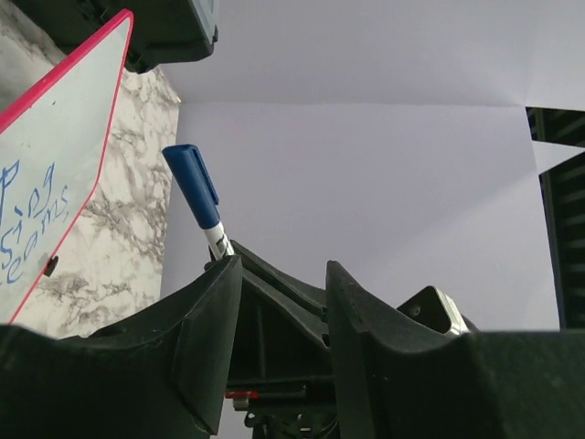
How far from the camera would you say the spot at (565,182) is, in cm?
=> 237.6
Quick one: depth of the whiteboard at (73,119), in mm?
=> 315
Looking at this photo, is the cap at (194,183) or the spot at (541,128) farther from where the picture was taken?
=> spot at (541,128)
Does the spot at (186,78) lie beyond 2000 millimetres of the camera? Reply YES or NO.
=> NO
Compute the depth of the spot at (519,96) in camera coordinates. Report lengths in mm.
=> 884
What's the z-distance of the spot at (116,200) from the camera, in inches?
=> 25.5
